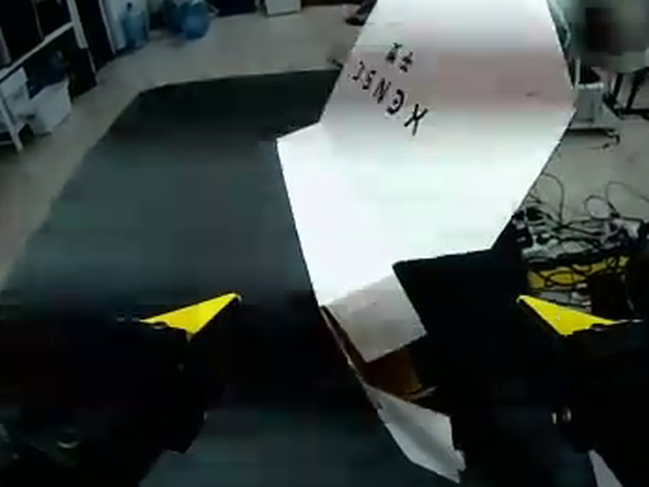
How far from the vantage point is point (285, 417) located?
31.4cm

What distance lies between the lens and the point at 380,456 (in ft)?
0.923

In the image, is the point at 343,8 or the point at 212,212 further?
the point at 343,8

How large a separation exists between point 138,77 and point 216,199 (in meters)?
3.017

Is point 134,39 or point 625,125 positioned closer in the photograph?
point 625,125

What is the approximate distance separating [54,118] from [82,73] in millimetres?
659

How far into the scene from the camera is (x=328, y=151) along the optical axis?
0.253 metres

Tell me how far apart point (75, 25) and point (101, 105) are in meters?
0.971

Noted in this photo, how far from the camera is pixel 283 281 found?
40.9cm

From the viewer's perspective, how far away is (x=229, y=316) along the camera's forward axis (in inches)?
4.57

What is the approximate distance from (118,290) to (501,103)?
17.25 inches

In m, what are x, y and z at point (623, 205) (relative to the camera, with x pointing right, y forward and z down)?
(1.282, 1.339, -0.102)

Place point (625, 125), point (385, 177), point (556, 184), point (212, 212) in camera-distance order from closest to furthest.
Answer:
1. point (385, 177)
2. point (212, 212)
3. point (556, 184)
4. point (625, 125)

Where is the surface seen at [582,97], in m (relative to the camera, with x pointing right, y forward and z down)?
(1.247, 1.502, -0.663)

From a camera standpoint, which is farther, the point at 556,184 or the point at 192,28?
the point at 192,28

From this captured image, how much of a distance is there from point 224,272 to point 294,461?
21.7 cm

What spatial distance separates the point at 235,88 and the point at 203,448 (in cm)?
64.8

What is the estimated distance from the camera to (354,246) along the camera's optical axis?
0.645 ft

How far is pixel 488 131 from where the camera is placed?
5.44 inches

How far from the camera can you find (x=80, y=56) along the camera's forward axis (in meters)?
2.679

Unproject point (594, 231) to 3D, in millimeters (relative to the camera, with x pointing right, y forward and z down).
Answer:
(1037, 1274, 0)

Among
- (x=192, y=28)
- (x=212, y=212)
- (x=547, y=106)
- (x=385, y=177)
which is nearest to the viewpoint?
(x=547, y=106)

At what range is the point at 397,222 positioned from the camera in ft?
0.585
